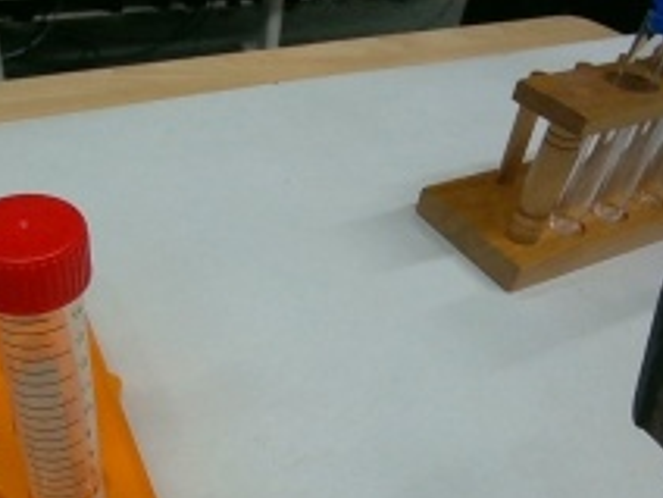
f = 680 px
For point (433, 183) versus point (314, 1), closer to the camera is point (433, 183).
The straight-line distance between point (433, 183) and point (23, 10) is 1998 mm.
The camera depth at point (23, 10) is 1972 mm.
Point (157, 264) and point (182, 108) sit about 150 mm from each other.
